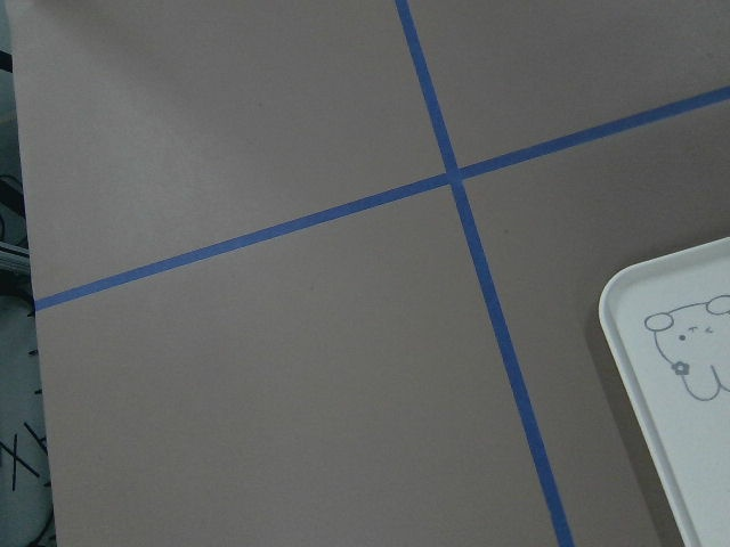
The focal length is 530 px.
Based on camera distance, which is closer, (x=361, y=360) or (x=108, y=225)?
(x=361, y=360)

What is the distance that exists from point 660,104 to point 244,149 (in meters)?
0.334

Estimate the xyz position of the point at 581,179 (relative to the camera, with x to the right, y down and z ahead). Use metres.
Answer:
(0.161, -0.073, 0.396)

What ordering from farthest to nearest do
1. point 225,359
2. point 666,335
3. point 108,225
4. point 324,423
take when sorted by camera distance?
point 108,225
point 225,359
point 324,423
point 666,335

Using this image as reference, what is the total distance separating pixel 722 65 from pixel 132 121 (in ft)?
1.624

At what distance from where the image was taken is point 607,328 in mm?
360

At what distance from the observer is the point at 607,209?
0.388m

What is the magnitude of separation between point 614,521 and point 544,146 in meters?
0.270

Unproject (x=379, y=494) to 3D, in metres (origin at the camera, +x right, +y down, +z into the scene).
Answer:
(0.010, 0.158, 0.385)

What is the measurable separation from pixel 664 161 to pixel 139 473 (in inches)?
18.56

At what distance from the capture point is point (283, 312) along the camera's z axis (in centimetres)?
42.9

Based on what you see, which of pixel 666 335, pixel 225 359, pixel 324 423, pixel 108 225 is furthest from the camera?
pixel 108 225

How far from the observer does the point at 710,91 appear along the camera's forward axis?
1.272 feet

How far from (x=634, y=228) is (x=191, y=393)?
0.364 m

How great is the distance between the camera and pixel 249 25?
1.608ft

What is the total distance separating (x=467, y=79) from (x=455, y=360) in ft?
0.746

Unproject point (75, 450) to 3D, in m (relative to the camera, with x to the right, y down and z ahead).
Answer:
(-0.245, 0.147, 0.447)

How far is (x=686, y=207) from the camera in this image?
1.233 ft

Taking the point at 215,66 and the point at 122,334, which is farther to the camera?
the point at 215,66

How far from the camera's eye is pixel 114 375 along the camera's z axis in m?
0.452

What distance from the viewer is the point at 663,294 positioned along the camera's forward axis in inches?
14.42

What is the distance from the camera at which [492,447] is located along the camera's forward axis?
1.228 ft

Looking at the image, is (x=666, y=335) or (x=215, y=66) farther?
(x=215, y=66)
